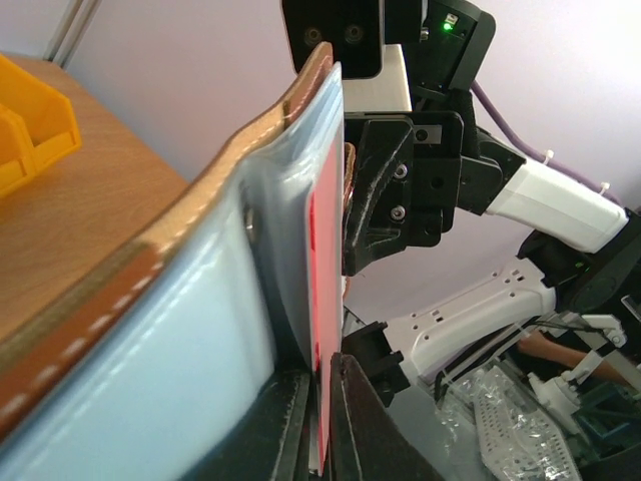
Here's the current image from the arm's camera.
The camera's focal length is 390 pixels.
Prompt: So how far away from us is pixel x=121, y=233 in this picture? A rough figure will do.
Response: approximately 524 millimeters

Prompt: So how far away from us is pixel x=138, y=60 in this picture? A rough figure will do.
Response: approximately 735 millimeters

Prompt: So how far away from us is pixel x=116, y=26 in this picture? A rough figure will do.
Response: approximately 725 millimeters

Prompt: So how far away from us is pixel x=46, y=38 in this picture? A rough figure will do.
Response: approximately 721 millimeters

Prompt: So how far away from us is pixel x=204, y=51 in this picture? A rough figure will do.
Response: approximately 709 millimeters

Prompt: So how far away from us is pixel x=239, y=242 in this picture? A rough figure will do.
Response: approximately 72 millimeters

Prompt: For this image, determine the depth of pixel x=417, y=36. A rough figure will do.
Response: approximately 173 millimeters

